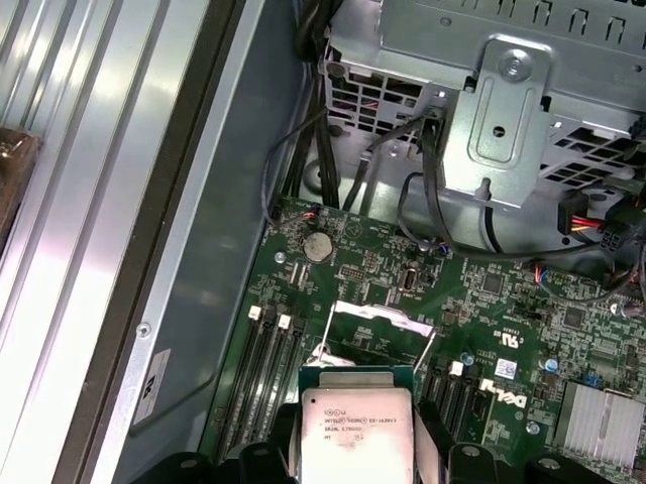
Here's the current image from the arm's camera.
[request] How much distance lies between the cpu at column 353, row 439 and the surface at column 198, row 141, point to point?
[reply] 12.2 cm
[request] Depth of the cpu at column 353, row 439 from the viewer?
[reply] 14.9 cm
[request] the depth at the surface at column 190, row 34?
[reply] 33.0 cm
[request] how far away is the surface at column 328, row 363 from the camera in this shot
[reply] 26.7 cm
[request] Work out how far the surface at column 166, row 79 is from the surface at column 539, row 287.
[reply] 32.9 cm
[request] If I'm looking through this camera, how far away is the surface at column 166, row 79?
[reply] 32.8 cm
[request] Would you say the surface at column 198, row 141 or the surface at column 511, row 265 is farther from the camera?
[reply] the surface at column 511, row 265
